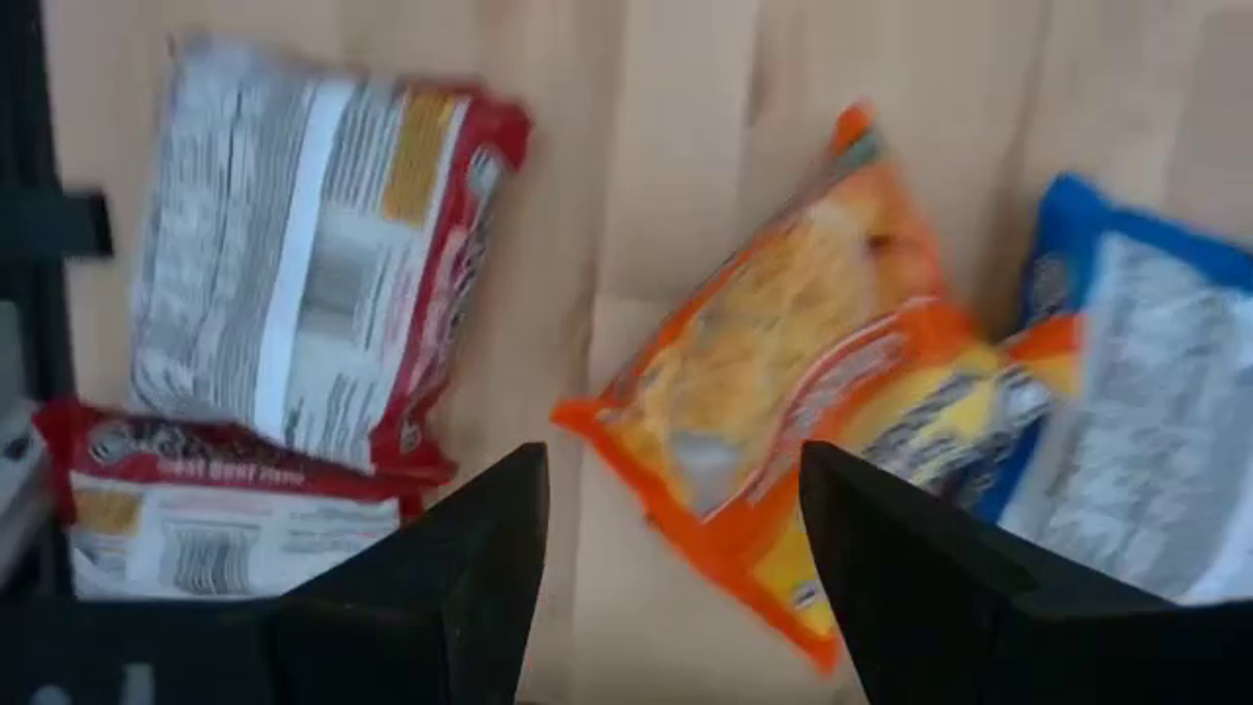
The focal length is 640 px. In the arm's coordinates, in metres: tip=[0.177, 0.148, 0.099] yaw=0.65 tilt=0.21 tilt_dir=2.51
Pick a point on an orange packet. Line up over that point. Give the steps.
Orange packet: at (786, 441)
Going straight down, the gripper lands at: (671, 369)
Offset right in the image: about 0.034 m
Offset up in the image: about -0.021 m
Image right, in the arm's axes = (cos(yaw), sin(yaw)) = (cos(0.65), sin(0.65)) = (0.796, 0.605)
Image up, in the arm's axes = (-sin(yaw), cos(yaw)) = (-0.605, 0.796)
Move = offset right * image right + offset up * image up = 0.034 * (0.796, 0.605) + (-0.021) * (-0.605, 0.796) = (0.040, 0.004) m
New position = tip + move = (0.177, 0.148) + (0.040, 0.004) = (0.217, 0.152) m
Length of the move = sqrt(0.040^2 + 0.004^2) = 0.040 m
Lined up to begin with (within 0.02 m)? 0.040 >= 0.02, so no
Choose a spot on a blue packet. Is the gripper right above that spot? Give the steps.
Blue packet: at (1134, 410)
Going straight down, the gripper lands at: (671, 369)
Offset right in the image: about 0.135 m
Offset up in the image: about -0.009 m
Image right, in the arm's axes = (cos(yaw), sin(yaw)) = (cos(0.65), sin(0.65)) = (0.796, 0.605)
Image up, in the arm's axes = (-sin(yaw), cos(yaw)) = (-0.605, 0.796)
Move = offset right * image right + offset up * image up = 0.135 * (0.796, 0.605) + (-0.009) * (-0.605, 0.796) = (0.113, 0.075) m
New position = tip + move = (0.177, 0.148) + (0.113, 0.075) = (0.290, 0.223) m
Length of the move = sqrt(0.113^2 + 0.075^2) = 0.136 m
Lined up (within 0.02 m)? 0.136 >= 0.02, so no
